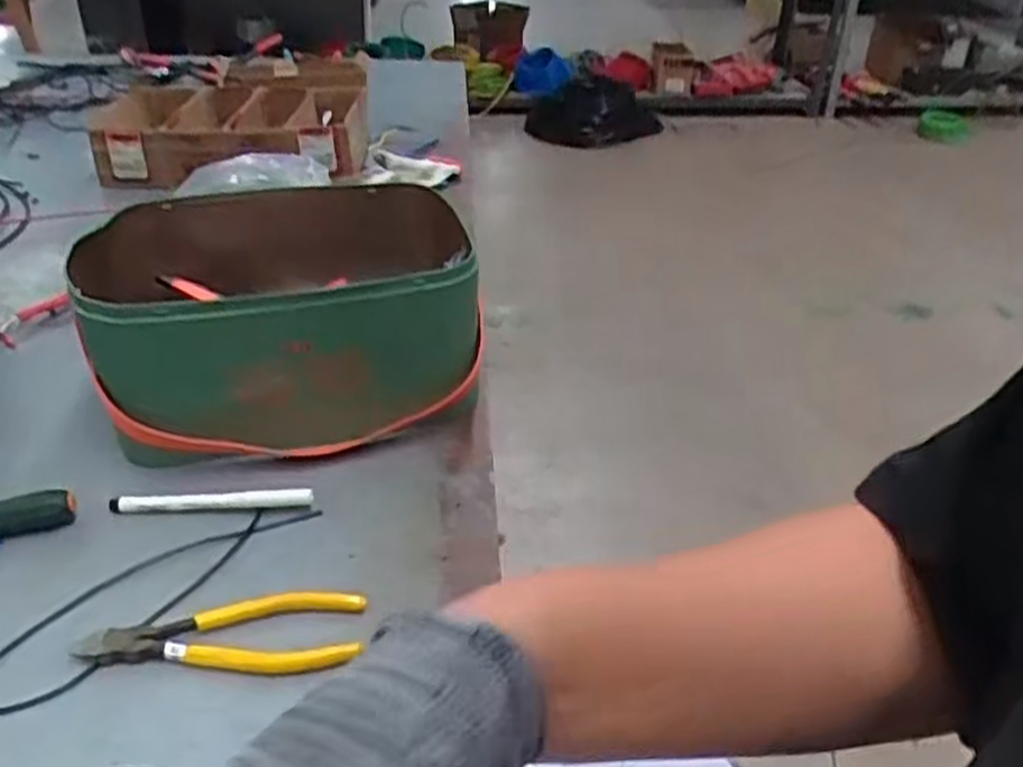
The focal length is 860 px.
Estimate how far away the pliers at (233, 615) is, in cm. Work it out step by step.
Opposite edges: (82, 641), (362, 613)
Real size across the line of sight ≈ 16.8 cm
Apparent size = √((362 - 82)² + (641 - 613)²) = 281 px
Distance from the camera = focal length · real size / apparent size = 860 · 16.8 / 281 = 51.4 cm
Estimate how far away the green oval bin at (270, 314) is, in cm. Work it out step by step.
Opposite edges: (78, 337), (479, 308)
Real size across the line of sight ≈ 34.9 cm
Apparent size = √((479 - 78)² + (337 - 308)²) = 402 px
Distance from the camera = focal length · real size / apparent size = 860 · 34.9 / 402 = 74.7 cm
